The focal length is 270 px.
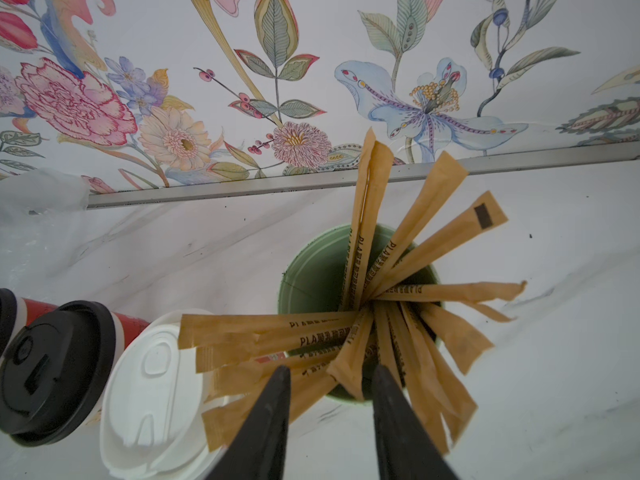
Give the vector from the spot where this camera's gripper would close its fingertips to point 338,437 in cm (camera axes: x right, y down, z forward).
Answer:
(1.5, 14.0, 18.3)

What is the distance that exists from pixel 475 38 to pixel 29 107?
0.579 m

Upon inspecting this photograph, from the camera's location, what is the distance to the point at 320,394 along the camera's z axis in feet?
0.471

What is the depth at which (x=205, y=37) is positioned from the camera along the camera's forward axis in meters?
0.274

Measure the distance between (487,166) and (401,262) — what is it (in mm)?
262

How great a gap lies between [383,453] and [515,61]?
334 mm

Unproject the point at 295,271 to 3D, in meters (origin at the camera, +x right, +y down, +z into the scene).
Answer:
(-0.017, 0.020, 0.194)

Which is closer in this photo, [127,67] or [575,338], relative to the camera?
[575,338]

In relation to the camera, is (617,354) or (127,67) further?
(127,67)

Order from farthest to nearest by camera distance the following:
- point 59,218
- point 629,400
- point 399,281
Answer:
1. point 59,218
2. point 629,400
3. point 399,281

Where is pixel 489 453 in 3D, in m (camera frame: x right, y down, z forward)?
(0.151, 0.175, 0.239)

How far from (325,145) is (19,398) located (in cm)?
36.6

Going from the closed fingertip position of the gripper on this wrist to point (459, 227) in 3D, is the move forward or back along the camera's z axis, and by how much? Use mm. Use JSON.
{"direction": "forward", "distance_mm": 26}

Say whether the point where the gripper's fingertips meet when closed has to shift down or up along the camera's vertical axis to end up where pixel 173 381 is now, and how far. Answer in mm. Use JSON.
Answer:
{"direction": "down", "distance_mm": 26}

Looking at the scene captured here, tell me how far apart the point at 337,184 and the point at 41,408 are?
1.151 ft

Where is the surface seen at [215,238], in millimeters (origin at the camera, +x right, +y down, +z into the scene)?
(-161, -3, 424)

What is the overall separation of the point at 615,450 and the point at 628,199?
0.222m

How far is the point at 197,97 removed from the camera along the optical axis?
1.122ft

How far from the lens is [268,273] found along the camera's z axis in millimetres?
373

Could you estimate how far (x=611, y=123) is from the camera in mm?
296

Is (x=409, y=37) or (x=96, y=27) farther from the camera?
(x=96, y=27)

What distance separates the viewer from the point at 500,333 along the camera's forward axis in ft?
0.871

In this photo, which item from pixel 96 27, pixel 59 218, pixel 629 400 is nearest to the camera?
pixel 629 400

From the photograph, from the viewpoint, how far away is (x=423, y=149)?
1.191 feet

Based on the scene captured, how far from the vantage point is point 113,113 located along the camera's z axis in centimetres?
38.2

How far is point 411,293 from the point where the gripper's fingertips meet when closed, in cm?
8.1

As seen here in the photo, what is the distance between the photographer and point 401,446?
2.48 inches
